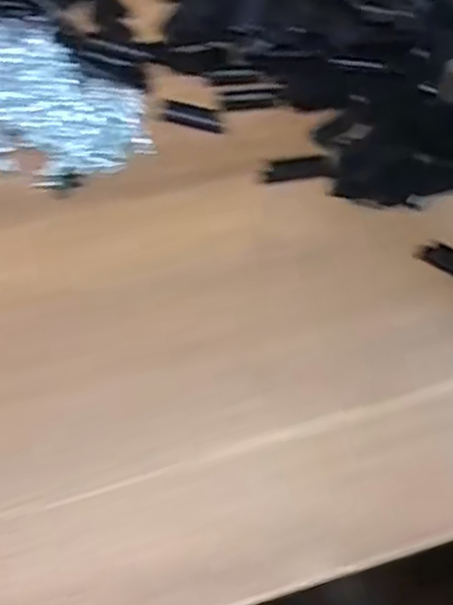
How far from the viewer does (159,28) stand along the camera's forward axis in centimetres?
40.2

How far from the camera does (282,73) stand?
0.387 meters

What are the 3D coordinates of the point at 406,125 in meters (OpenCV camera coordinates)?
(0.093, -0.091, 0.365)

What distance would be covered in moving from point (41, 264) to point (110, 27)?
15.5 centimetres

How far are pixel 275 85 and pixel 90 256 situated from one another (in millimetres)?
139

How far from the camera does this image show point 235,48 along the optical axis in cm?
39.3

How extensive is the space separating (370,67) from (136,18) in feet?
0.446

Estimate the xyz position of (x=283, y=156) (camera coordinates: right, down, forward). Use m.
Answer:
(0.029, -0.075, 0.363)

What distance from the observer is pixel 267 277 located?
0.342 meters

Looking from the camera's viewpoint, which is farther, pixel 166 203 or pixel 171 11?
pixel 171 11

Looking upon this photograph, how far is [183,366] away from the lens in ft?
1.096

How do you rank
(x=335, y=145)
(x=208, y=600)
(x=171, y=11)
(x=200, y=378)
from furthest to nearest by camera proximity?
(x=171, y=11)
(x=335, y=145)
(x=200, y=378)
(x=208, y=600)

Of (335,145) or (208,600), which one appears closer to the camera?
(208,600)

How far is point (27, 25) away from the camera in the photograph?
1.312ft

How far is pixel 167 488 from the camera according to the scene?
0.306 metres

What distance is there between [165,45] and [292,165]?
10.5 cm

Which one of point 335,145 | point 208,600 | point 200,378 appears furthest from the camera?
point 335,145

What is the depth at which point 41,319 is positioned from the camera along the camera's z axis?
1.089 ft

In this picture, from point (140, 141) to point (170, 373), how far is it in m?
0.122

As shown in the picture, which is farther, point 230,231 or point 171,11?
point 171,11

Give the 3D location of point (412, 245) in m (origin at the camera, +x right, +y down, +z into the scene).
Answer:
(0.089, -0.027, 0.337)

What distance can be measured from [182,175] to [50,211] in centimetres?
6.8

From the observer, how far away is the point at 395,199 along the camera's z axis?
0.349m
